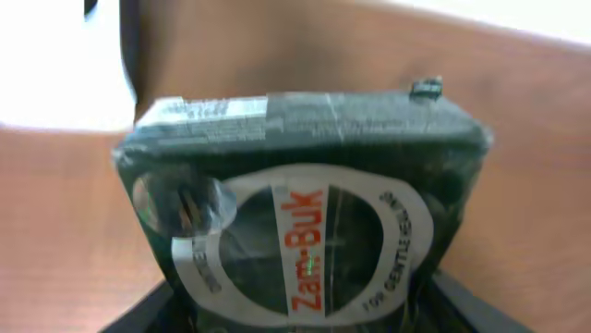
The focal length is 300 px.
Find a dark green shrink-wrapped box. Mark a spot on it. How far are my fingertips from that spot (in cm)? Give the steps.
Where the fingertips would meet: at (292, 275), depth ≈ 9.5 cm
Dark green shrink-wrapped box: at (298, 189), depth ≈ 5.5 cm
Ahead = object depth - fingertip depth = 5.5 - 9.5 = -4.0 cm
Right of the fingertips ≈ 0.1 cm
Down from the fingertips ≈ -3.0 cm
Distance = sqrt(ahead^2 + right^2 + down^2) = sqrt((-4.0)^2 + 0.1^2 + (-3.0)^2) = 5.0 cm
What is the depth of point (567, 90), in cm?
34.5
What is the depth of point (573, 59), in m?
0.357
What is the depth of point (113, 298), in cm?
18.4
